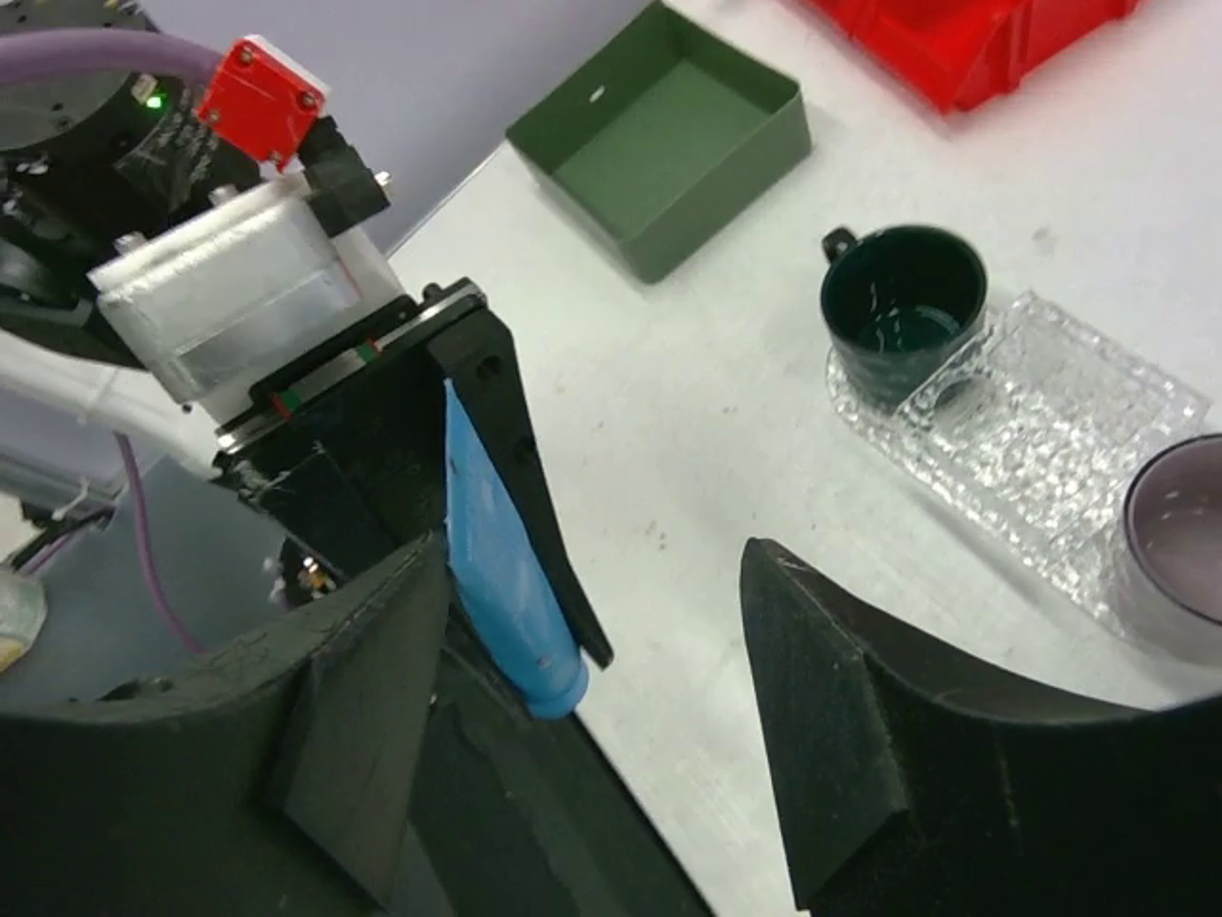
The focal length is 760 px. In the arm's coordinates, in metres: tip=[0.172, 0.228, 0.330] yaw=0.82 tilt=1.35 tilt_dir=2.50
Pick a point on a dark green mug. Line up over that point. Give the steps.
Dark green mug: pixel (902, 300)
Going straight down, the gripper lands at: (840, 730)
Offset right in the image ≈ 0.076 m
Offset up in the image ≈ 0.257 m
Image right, in the arm's axes = (cos(yaw), sin(yaw)) = (cos(0.82), sin(0.82)) = (0.682, 0.731)
Image up, in the arm's axes = (-sin(yaw), cos(yaw)) = (-0.731, 0.682)
Move = offset right · image right + offset up · image up = 0.076 · (0.682, 0.731) + 0.257 · (-0.731, 0.682) = (-0.136, 0.231) m
Target = tip + move = (0.172, 0.228) + (-0.136, 0.231) = (0.036, 0.459) m
Distance to move = √((-0.136)² + 0.231²) = 0.268 m
Already lined up (within 0.02 m)? 0.268 ≥ 0.02, so no
